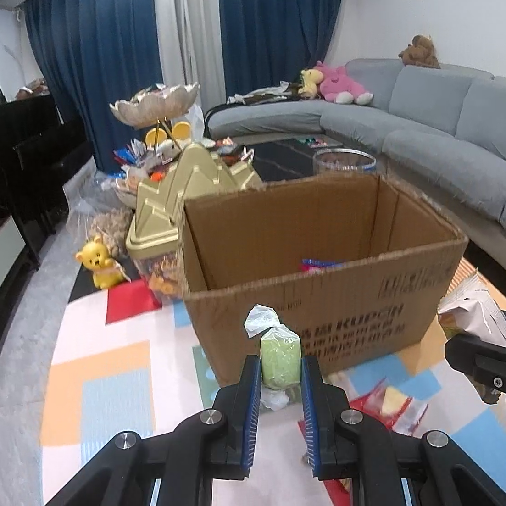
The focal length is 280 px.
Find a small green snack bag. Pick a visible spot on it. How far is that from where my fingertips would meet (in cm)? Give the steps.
Where the fingertips would meet: at (279, 365), depth ~ 13.1 cm
Small green snack bag: at (279, 343), depth ~ 11.8 cm
Forward = object depth - fingertip depth = 11.8 - 13.1 = -1.3 cm
Right of the fingertips ~ 0.0 cm
Down from the fingertips ~ -1.3 cm
Total distance = sqrt(forward**2 + right**2 + down**2) = sqrt((-1.3)**2 + 0.0**2 + (-1.3)**2) = 1.8 cm
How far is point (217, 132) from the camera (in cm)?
163.5
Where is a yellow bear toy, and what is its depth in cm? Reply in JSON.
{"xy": [96, 258], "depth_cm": 37.4}
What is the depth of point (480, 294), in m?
0.114
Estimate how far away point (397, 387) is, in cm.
26.8
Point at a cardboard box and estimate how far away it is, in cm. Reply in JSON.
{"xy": [243, 246], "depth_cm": 31.7}
